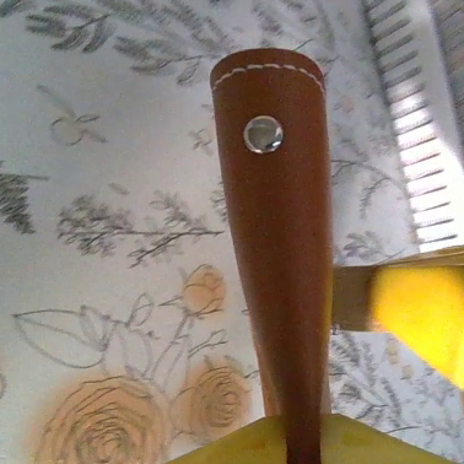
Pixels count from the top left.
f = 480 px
[request] fingertips—the tan closing strap at x=269, y=90 distance?
[reply] 6.6 centimeters
